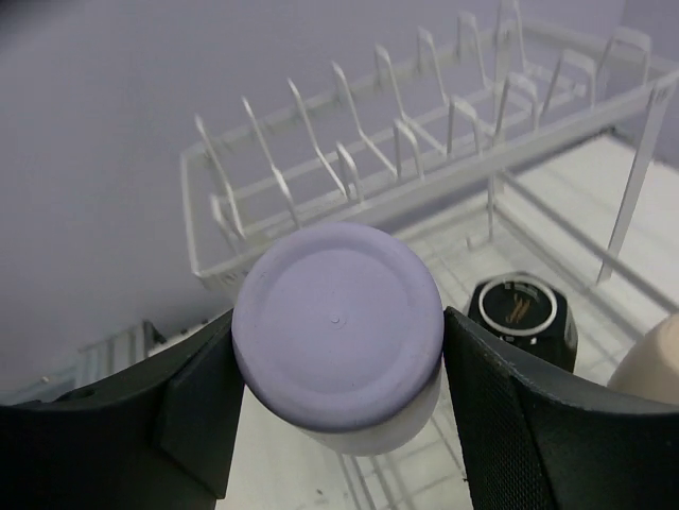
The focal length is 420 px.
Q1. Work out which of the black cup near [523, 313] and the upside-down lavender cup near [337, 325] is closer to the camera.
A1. upside-down lavender cup

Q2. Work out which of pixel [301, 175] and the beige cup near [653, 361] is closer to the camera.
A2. beige cup near [653, 361]

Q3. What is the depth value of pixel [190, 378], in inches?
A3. 3.7

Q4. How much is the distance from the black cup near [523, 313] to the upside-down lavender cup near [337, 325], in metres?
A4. 0.179

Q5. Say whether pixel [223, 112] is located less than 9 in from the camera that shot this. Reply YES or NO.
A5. NO

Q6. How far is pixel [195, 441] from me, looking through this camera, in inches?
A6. 3.9

